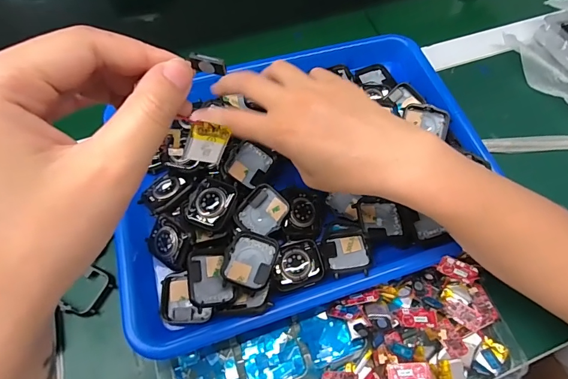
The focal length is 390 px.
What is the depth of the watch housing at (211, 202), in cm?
31.6
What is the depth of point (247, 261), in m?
0.286
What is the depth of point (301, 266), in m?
0.298
